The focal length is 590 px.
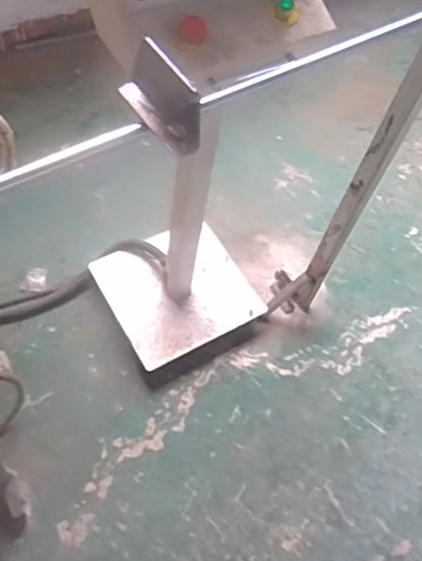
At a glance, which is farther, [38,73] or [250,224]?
[38,73]

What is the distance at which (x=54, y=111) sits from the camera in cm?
217.4

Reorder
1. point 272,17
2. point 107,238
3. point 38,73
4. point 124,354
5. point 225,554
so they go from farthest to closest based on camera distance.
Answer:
1. point 38,73
2. point 107,238
3. point 124,354
4. point 225,554
5. point 272,17

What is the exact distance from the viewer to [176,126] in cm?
67.0

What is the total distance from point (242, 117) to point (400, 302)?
84.7 cm

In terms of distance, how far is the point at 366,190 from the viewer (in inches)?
51.60

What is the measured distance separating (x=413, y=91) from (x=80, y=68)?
1.427m

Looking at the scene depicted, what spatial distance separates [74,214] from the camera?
1857 millimetres

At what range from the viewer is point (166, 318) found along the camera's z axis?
5.293 feet

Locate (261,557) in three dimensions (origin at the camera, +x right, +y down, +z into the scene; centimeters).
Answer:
(11.1, 62.9, 143.3)

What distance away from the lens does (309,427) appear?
5.230 ft

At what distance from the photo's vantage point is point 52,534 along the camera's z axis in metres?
1.385

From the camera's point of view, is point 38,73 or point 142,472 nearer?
point 142,472

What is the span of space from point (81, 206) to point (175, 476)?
868mm

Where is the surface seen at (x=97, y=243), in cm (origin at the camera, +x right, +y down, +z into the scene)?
(-36.0, -11.8, 182.9)

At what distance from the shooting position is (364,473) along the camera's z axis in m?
1.549

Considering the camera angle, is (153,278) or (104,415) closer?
(104,415)

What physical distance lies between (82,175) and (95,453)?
88.2 centimetres

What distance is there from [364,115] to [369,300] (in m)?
0.826

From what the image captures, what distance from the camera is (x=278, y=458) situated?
154.1 centimetres

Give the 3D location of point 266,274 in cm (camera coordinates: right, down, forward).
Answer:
(16.8, -2.3, 181.2)

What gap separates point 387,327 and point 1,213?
1.221 m

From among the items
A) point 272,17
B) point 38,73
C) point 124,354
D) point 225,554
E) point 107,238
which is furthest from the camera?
point 38,73
